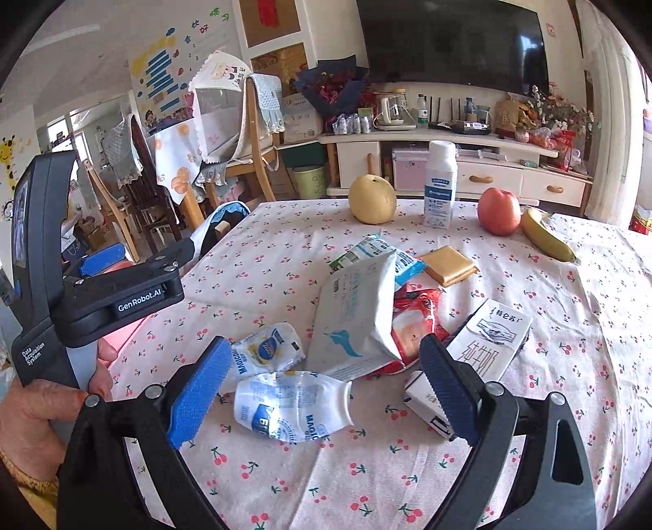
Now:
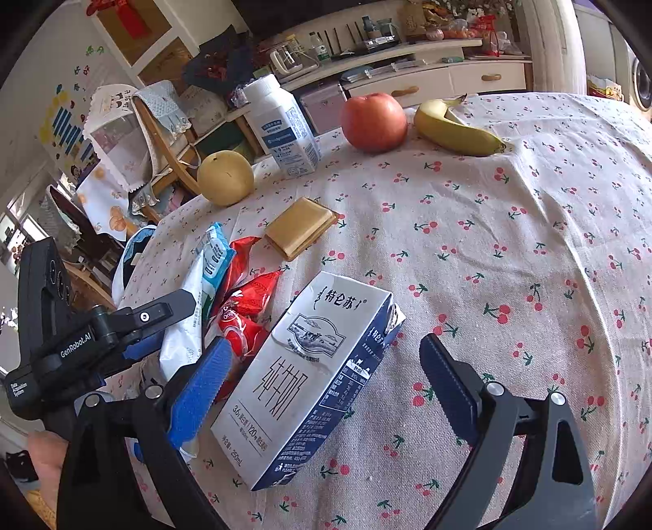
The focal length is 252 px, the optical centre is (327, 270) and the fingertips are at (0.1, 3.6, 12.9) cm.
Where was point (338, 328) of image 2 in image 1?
[510, 330]
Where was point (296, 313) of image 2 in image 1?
[479, 318]
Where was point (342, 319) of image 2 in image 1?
[510, 326]
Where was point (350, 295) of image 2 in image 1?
[511, 315]
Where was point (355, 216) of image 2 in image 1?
[487, 273]
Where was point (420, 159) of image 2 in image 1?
[525, 250]
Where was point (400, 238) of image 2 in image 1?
[517, 296]
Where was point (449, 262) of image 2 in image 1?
[542, 317]
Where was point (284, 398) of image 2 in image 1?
[484, 364]
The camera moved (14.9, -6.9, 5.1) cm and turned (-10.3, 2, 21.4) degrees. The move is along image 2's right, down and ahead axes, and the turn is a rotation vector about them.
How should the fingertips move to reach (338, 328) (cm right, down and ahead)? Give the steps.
Match in image 1: (510, 330)
Lens distortion: too large to triangulate
Depth ≈ 12.7 cm
Right of the camera = (x - centre x) × depth / focal length = (338 - 327) × 12.7 / 252 = 0.6 cm
Down from the camera = (y - centre y) × depth / focal length = (328 - 270) × 12.7 / 252 = 2.9 cm
From the fingertips = (right, down, depth) - fingertips = (0.6, 2.9, 12.7) - (0.1, 3.6, 12.9) = (0.5, -0.7, -0.2) cm
Between the fingers? yes
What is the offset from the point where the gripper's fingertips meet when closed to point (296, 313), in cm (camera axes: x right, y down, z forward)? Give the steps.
Match in image 1: (479, 318)
Lens distortion: too large to triangulate
Depth ≈ 14.8 cm
Right of the camera = (x - centre x) × depth / focal length = (296 - 327) × 14.8 / 252 = -1.8 cm
Down from the camera = (y - centre y) × depth / focal length = (313 - 270) × 14.8 / 252 = 2.5 cm
From the fingertips = (right, down, depth) - fingertips = (-1.8, 2.5, 14.8) - (0.1, 3.6, 12.9) = (-1.9, -1.1, 1.9) cm
Between the fingers? no
